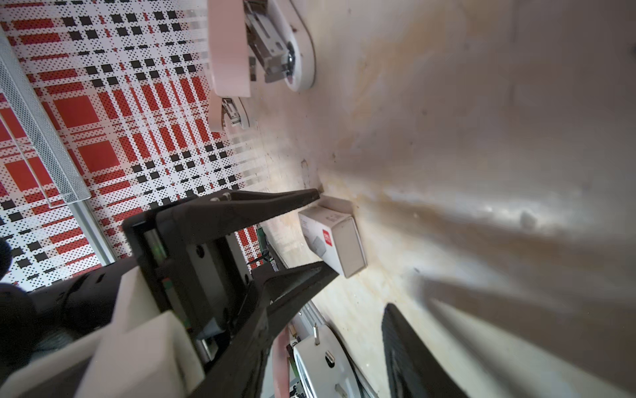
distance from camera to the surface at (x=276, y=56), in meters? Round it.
0.11 m
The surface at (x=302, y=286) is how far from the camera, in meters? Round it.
0.15 m
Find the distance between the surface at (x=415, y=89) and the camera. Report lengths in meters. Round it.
0.06 m
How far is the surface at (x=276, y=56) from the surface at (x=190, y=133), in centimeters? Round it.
74 cm
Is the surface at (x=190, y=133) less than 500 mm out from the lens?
no
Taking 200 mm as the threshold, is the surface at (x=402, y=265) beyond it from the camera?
no
